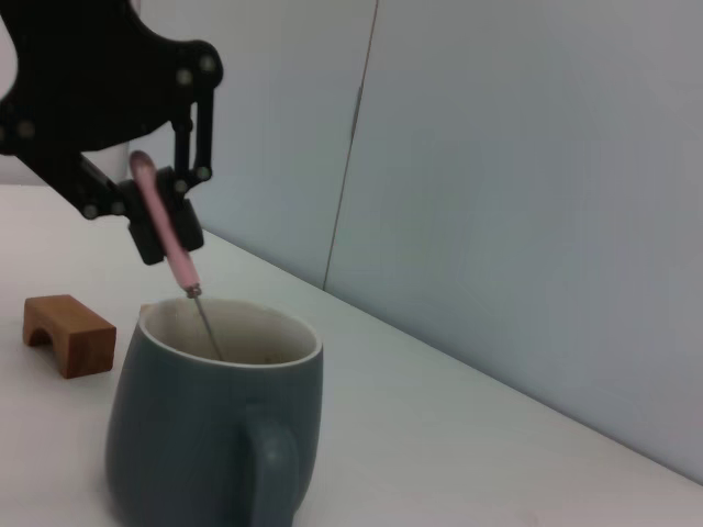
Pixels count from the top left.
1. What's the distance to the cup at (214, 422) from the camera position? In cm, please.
That's 25.6cm.
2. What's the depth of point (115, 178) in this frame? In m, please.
It's roughly 0.927m from the lens.
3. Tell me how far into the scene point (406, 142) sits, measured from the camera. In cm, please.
Roughly 59.4cm from the viewpoint.
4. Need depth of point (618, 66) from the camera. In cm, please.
About 46.1cm from the camera.
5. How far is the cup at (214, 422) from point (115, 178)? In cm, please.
The distance is about 75.0cm.
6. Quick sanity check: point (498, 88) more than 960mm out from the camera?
No.
